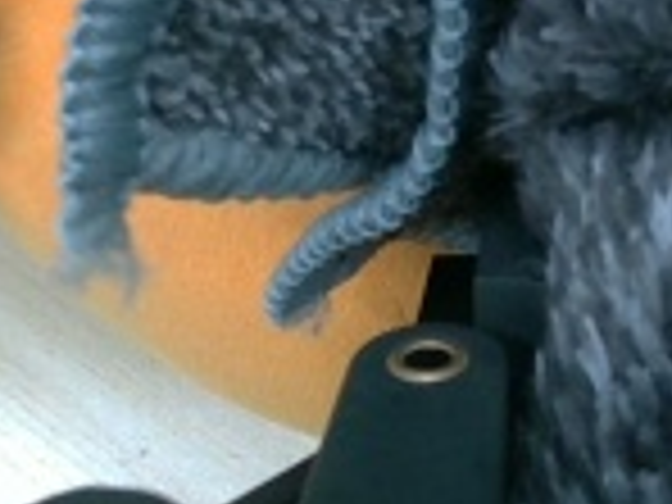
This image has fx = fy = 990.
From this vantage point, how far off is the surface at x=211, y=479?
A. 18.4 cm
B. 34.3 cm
A.
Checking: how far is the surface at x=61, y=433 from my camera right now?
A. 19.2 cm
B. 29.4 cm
A.
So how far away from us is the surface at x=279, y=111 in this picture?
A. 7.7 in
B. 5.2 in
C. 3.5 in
C.
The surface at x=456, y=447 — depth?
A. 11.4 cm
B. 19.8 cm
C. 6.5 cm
C.
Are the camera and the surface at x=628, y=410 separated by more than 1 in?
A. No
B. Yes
B.
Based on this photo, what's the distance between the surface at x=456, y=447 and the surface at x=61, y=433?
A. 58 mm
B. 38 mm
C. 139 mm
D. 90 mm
C.
